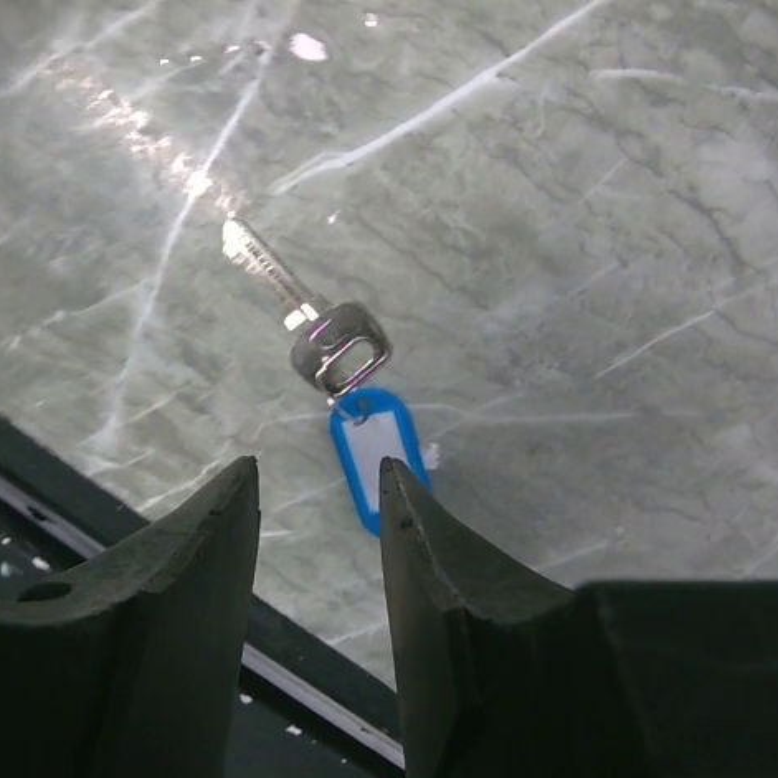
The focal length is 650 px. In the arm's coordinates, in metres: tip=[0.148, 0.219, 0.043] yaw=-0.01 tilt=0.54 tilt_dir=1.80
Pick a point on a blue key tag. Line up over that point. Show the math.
Blue key tag: pixel (372, 428)
Spot straight below the gripper: (337, 421)
Error right in the image: about 0.010 m
Error up in the image: about -0.002 m
Image right, in the arm's axes = (cos(yaw), sin(yaw)) = (cos(-0.01), sin(-0.01)) = (1.000, -0.010)
Image up, in the arm's axes = (-sin(yaw), cos(yaw)) = (0.010, 1.000)
Move = error right * image right + error up * image up = 0.010 * (1.000, -0.010) + (-0.002) * (0.010, 1.000) = (0.010, -0.002) m
New position = tip + move = (0.148, 0.219) + (0.010, -0.002) = (0.158, 0.217) m
Distance to move = sqrt(0.010^2 + (-0.002)^2) = 0.010 m
Lined up before the move (within 0.02 m)? 0.010 < 0.02, so yes
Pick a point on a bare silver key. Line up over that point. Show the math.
Bare silver key: pixel (339, 346)
Spot straight below the gripper: (337, 421)
Error right in the image: about 0.001 m
Error up in the image: about 0.021 m
Image right, in the arm's axes = (cos(yaw), sin(yaw)) = (cos(-0.01), sin(-0.01)) = (1.000, -0.010)
Image up, in the arm's axes = (-sin(yaw), cos(yaw)) = (0.010, 1.000)
Move = error right * image right + error up * image up = 0.001 * (1.000, -0.010) + 0.021 * (0.010, 1.000) = (0.001, 0.021) m
New position = tip + move = (0.148, 0.219) + (0.001, 0.021) = (0.149, 0.240) m
Distance to move = sqrt(0.001^2 + 0.021^2) = 0.021 m
Lined up before the move (within 0.02 m)? 0.021 >= 0.02, so no
